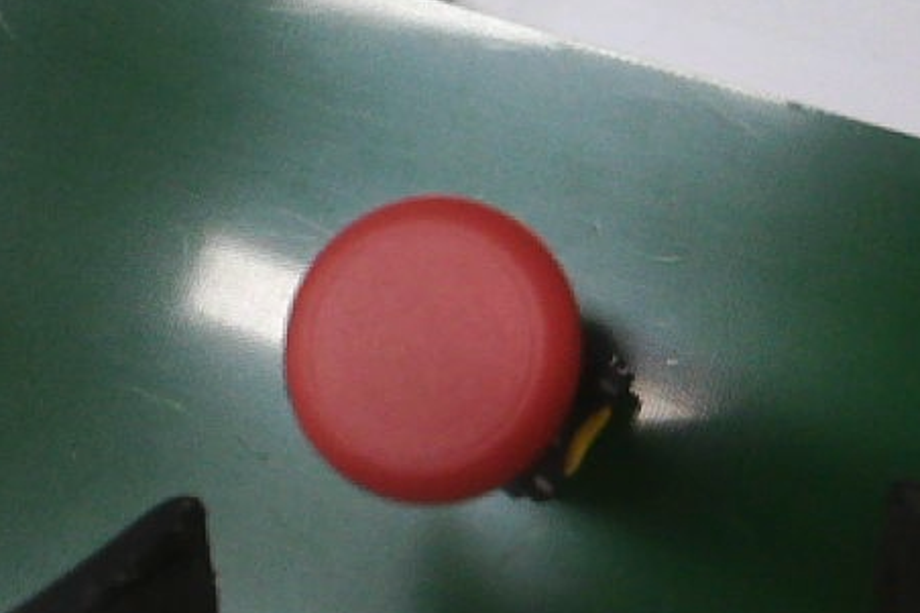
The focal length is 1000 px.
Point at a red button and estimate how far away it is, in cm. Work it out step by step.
Location: (432, 337)
Edges: (433, 196), (433, 502)
Size in pixels = 502 - 196 = 306 px
True size ≈ 3.4 cm
Depth = focal length * true size / size in pixels = 1000 * 3.4 / 306 = 11.1 cm
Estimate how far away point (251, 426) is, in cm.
20.0
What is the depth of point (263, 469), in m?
0.199
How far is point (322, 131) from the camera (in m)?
0.209
